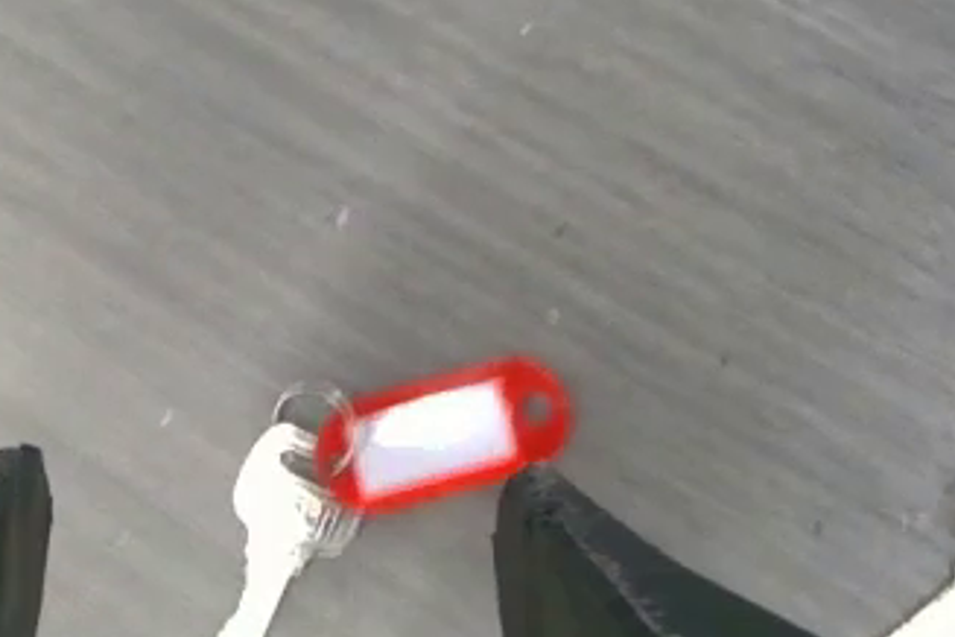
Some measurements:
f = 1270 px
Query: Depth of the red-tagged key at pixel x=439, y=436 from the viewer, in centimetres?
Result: 23.8
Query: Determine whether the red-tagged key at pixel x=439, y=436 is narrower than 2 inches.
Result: Yes
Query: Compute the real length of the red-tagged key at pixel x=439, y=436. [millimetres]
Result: 49
